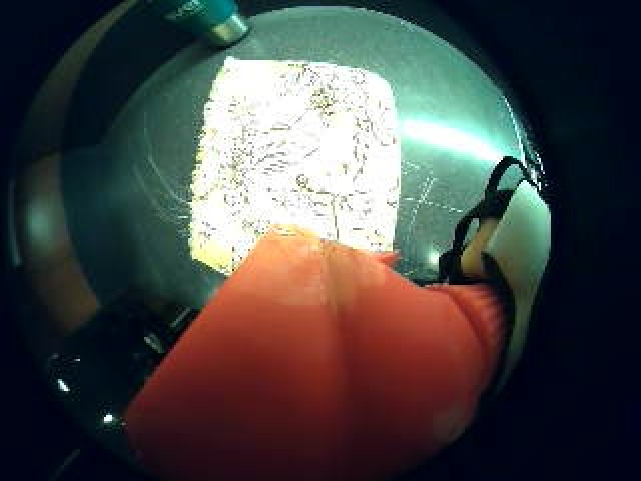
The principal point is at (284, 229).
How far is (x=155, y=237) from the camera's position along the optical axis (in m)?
0.313

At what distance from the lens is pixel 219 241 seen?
0.828 ft

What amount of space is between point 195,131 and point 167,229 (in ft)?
0.700

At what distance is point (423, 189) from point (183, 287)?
52.6 centimetres

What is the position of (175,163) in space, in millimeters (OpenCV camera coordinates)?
(-192, -117, 223)

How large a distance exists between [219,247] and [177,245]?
0.124m

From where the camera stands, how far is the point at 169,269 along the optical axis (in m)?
0.341

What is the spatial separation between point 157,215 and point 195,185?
0.156m

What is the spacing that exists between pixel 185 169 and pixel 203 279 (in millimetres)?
228

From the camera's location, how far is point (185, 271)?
1.049 feet

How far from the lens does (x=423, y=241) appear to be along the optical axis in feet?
0.563

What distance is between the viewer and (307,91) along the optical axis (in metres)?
0.136

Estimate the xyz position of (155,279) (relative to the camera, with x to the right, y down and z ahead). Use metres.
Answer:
(-0.414, 0.159, 0.391)

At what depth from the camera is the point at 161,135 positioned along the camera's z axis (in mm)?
211

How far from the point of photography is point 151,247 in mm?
336

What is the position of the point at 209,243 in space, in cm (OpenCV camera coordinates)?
(-13.5, 2.4, 26.1)

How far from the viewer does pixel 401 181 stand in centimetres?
15.6
